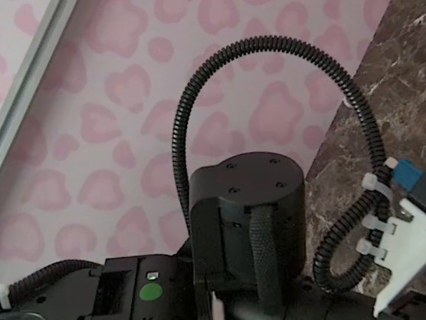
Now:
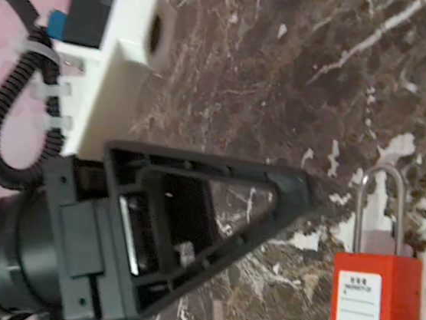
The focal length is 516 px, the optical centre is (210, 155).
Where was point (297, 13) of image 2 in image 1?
out of view
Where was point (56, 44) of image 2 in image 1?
moved
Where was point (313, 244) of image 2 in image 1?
out of view
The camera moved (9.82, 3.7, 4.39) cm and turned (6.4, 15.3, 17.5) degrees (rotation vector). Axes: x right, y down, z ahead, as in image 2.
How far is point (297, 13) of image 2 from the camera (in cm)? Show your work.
Match in image 1: out of view, so can't triangulate
Depth ~ 36.6 cm
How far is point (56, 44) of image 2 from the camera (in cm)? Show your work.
Match in image 1: it moved, so can't triangulate
Depth ~ 25.2 cm
